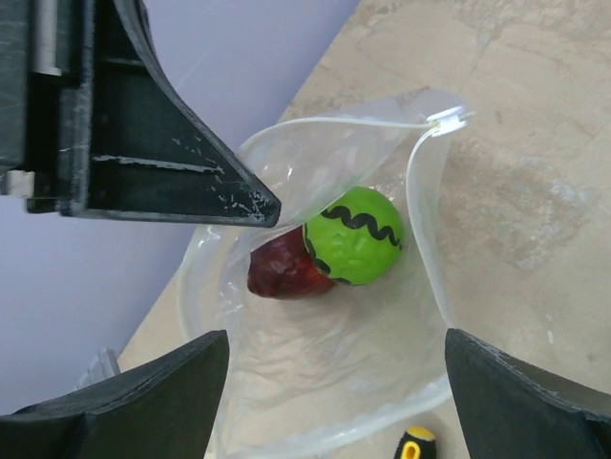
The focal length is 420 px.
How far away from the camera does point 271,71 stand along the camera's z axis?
0.550 m

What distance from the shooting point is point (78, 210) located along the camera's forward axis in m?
0.167

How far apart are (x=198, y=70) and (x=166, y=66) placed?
0.118ft

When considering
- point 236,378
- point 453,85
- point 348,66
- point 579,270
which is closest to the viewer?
point 579,270

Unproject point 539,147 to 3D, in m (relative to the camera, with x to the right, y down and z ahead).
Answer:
(0.192, -0.067, 0.324)

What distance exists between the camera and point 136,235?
571mm

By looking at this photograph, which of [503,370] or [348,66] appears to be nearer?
[503,370]

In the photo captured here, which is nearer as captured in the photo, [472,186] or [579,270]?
[579,270]

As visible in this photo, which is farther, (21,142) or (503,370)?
(21,142)

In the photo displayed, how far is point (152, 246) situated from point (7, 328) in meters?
0.196

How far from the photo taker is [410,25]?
47.2 cm

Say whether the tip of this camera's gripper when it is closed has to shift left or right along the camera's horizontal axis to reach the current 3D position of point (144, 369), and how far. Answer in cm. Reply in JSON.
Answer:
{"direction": "left", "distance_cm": 4.7}

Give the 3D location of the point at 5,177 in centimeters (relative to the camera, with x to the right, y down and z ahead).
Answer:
(-10.1, -1.7, 14.7)

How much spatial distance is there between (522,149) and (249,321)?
32.6 cm

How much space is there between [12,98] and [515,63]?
37.9 cm

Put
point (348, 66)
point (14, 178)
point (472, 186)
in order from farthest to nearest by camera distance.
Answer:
point (348, 66) → point (472, 186) → point (14, 178)

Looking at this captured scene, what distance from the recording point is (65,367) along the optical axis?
0.614 metres

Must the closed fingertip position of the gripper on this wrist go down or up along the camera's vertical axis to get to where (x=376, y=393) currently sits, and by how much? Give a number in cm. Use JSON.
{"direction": "down", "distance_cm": 10.0}

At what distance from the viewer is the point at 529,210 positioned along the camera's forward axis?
0.312 m

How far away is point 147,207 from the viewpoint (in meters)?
0.183

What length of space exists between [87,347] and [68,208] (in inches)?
20.95

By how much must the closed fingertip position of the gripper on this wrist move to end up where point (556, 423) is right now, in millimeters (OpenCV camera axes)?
(33, -5, -79)

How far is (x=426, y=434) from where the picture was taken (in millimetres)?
288

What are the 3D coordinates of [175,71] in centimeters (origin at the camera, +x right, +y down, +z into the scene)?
(-15.0, -18.3, 49.5)

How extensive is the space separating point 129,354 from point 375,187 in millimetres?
425

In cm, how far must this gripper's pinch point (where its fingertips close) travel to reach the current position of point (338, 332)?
25.0

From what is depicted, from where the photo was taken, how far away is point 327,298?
40.9 cm
